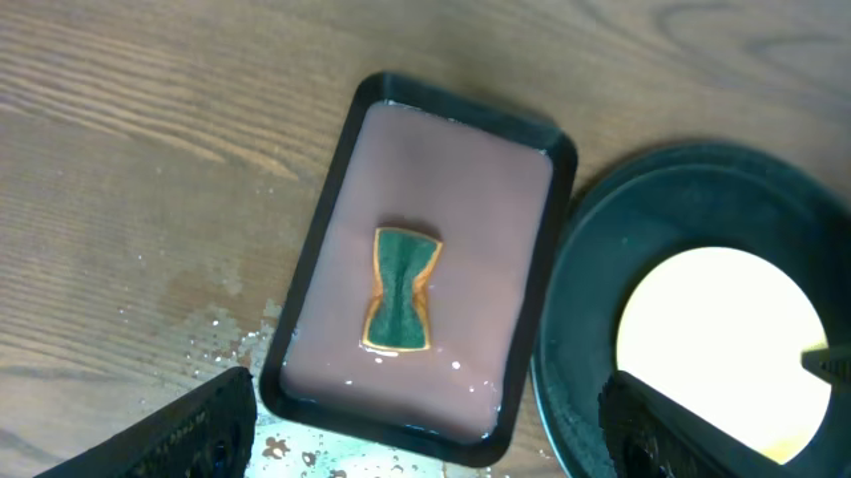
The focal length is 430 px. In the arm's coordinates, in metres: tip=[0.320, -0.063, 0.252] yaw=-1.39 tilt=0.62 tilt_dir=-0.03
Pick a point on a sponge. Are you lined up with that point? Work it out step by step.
Sponge: at (403, 288)
Where the gripper would land if lowered vertically: (381, 328)
Gap right in the image ≈ 0.017 m
Gap up in the image ≈ 0.030 m
Image right, in the arm's axes = (cos(yaw), sin(yaw)) = (cos(-1.39), sin(-1.39)) = (0.180, -0.984)
Image up, in the arm's axes = (-sin(yaw), cos(yaw)) = (0.984, 0.180)
Move = gap right × image right + gap up × image up = 0.017 × (0.180, -0.984) + 0.030 × (0.984, 0.180) = (0.033, -0.011) m
Target = tip + move = (0.320, -0.063) + (0.033, -0.011) = (0.353, -0.074) m
Distance to move = √(0.033² + (-0.011)²) = 0.035 m
Lined up (within 0.02 m)? 0.035 ≥ 0.02, so no
